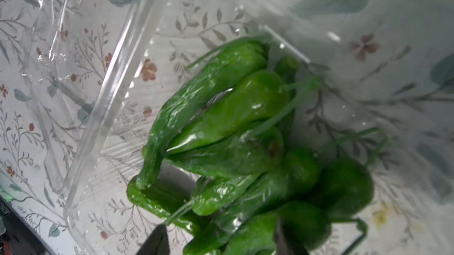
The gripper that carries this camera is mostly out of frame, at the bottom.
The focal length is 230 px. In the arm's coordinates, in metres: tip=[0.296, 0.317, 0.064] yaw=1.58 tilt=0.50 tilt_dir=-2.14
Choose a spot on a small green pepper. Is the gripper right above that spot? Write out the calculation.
Small green pepper: pixel (258, 96)
Going straight down, the gripper lands at: (246, 202)
Error right in the picture: about 0.005 m
Error up in the picture: about 0.053 m
Picture right, in the arm's axes = (cos(yaw), sin(yaw)) = (cos(1.58), sin(1.58)) = (-0.009, 1.000)
Picture up, in the arm's axes = (-sin(yaw), cos(yaw)) = (-1.000, -0.009)
Move = error right * picture right + error up * picture up = 0.005 * (-0.009, 1.000) + 0.053 * (-1.000, -0.009) = (-0.053, 0.005) m
New position = tip + move = (0.296, 0.317) + (-0.053, 0.005) = (0.243, 0.322) m
Length of the move = sqrt((-0.053)^2 + 0.005^2) = 0.053 m
Lined up (within 0.02 m)? 0.053 >= 0.02, so no
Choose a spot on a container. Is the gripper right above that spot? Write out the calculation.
Container: pixel (445, 233)
Going straight down, the gripper lands at: (246, 202)
Error right in the picture: about 0.090 m
Error up in the picture: about -0.008 m
Picture right, in the arm's axes = (cos(yaw), sin(yaw)) = (cos(1.58), sin(1.58)) = (-0.009, 1.000)
Picture up, in the arm's axes = (-sin(yaw), cos(yaw)) = (-1.000, -0.009)
Move = error right * picture right + error up * picture up = 0.090 * (-0.009, 1.000) + (-0.008) * (-1.000, -0.009) = (0.007, 0.090) m
New position = tip + move = (0.296, 0.317) + (0.007, 0.090) = (0.303, 0.407) m
Length of the move = sqrt(0.007^2 + 0.090^2) = 0.090 m
Lined up (within 0.02 m)? 0.090 >= 0.02, so no
